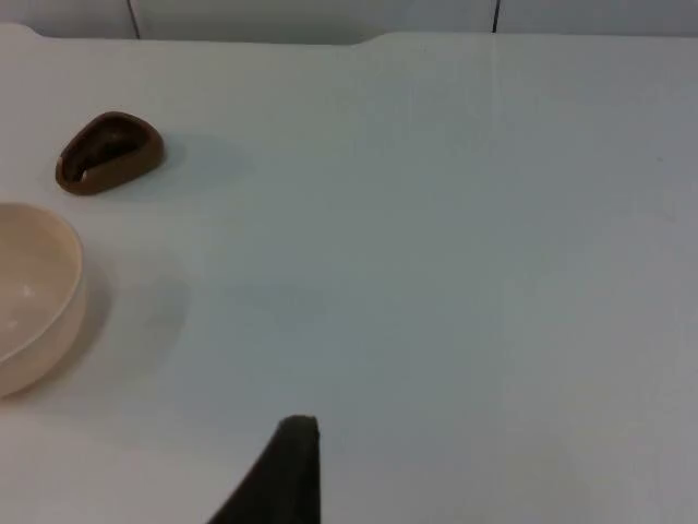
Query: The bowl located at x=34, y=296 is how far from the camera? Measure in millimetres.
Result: About 499 millimetres.
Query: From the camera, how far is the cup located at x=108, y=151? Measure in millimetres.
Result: About 576 millimetres.
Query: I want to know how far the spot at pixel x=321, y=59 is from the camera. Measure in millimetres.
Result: The depth is 695 millimetres.
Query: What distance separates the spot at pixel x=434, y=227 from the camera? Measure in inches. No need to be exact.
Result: 21 inches.
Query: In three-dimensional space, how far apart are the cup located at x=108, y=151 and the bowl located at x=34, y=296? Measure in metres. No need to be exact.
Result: Close to 0.15 metres.
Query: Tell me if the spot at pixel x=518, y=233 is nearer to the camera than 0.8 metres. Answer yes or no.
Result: yes
